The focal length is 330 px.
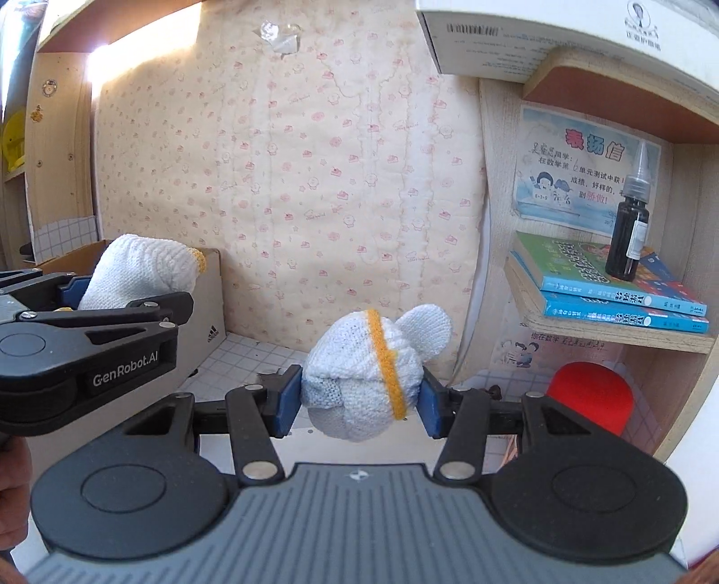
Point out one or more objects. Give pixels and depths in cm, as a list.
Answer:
- tiled desk [234,359]: 36.5 cm

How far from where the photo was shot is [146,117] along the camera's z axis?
1.107 ft

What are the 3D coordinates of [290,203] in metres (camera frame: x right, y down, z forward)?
(-0.070, -0.090, 0.323)

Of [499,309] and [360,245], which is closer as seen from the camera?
[499,309]

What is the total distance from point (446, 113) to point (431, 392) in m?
0.238

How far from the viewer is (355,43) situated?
0.245 meters

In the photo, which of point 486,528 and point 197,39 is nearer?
point 486,528

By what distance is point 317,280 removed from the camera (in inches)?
13.76

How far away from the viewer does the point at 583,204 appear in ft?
0.746

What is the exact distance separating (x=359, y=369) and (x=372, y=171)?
0.222m

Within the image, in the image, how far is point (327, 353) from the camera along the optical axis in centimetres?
12.3

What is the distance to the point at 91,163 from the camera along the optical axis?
393 mm

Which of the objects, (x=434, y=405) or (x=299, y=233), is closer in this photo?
(x=434, y=405)

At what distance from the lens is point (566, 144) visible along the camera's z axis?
0.705 ft

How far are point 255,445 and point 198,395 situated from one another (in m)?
0.286

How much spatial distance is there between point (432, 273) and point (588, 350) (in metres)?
0.175

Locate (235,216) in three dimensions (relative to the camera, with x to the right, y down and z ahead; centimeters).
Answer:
(-13.9, -8.5, 34.8)

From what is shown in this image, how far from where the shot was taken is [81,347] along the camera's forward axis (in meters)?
0.077
